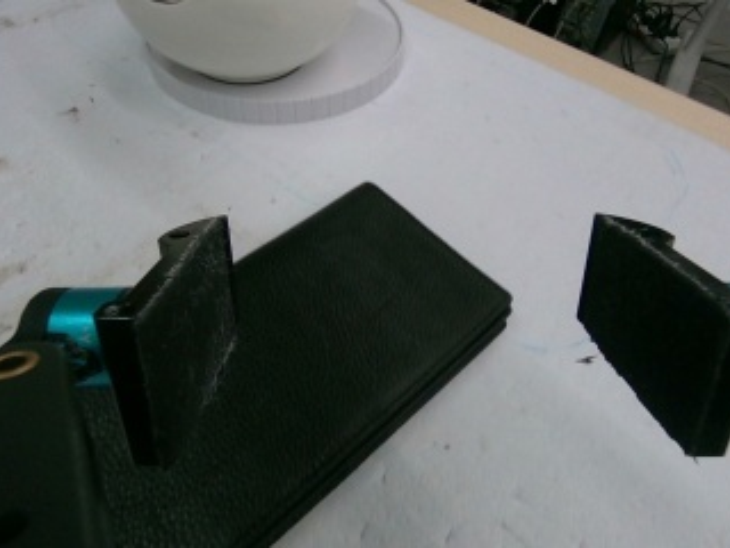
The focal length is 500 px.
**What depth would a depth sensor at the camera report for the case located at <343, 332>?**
Approximately 7 inches.

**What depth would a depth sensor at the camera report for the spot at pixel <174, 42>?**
Approximately 10 inches.

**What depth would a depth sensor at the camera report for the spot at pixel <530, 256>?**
Approximately 9 inches.

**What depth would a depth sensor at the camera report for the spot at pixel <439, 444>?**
Approximately 7 inches.

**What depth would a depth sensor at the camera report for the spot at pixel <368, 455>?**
Approximately 7 inches.

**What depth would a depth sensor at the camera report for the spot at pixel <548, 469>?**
Approximately 7 inches.

